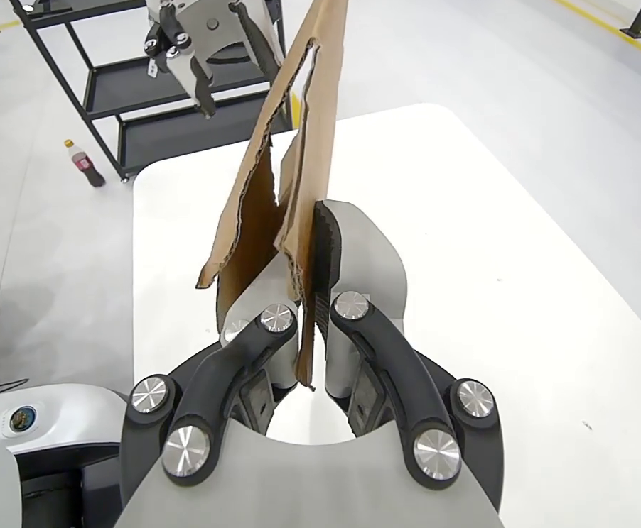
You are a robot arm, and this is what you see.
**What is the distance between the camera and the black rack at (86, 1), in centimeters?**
approx. 87.5cm

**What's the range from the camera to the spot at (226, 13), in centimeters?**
approx. 21.5cm

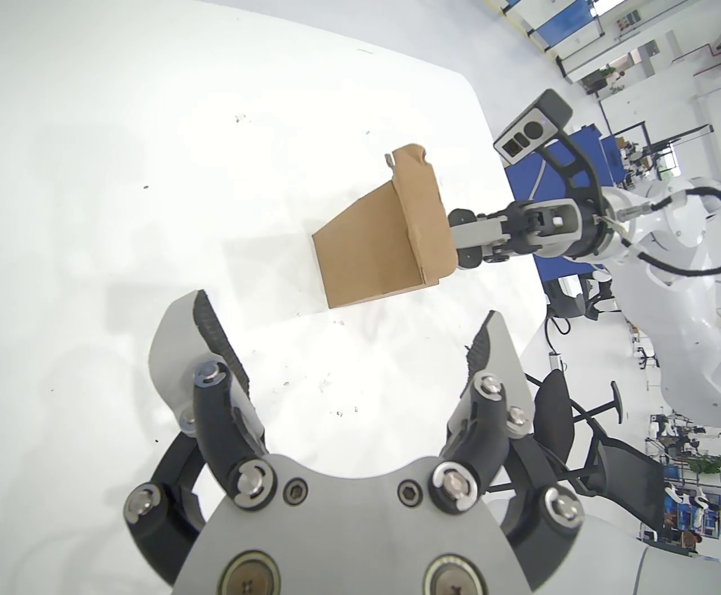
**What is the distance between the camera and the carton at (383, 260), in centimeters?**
approx. 20.8cm

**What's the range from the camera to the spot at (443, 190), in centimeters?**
approx. 44.8cm

